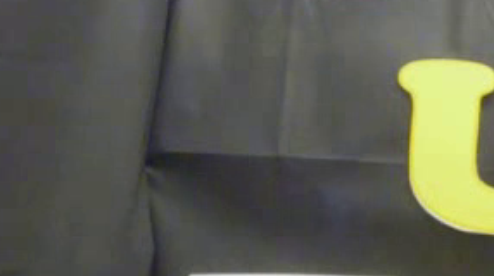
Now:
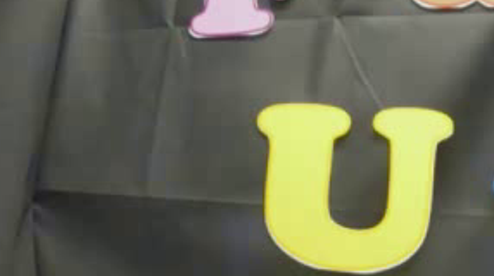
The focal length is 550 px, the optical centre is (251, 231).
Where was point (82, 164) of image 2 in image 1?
[202, 124]
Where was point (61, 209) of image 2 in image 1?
[178, 172]
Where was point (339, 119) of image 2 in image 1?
[486, 77]
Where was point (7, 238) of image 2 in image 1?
[124, 204]
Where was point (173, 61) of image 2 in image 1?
[298, 17]
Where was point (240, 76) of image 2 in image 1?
[374, 33]
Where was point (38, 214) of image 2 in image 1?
[153, 178]
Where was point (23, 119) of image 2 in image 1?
[135, 79]
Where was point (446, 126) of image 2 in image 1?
out of view
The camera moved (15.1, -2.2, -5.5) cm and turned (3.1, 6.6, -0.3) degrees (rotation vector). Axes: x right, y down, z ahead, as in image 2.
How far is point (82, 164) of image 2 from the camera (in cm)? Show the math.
Match in image 1: (202, 124)
Lens distortion: too large to triangulate
Estimated depth ≈ 121.3 cm
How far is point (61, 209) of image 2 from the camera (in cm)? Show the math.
Match in image 1: (178, 172)
Lens distortion: too large to triangulate
Estimated depth ≈ 121.7 cm
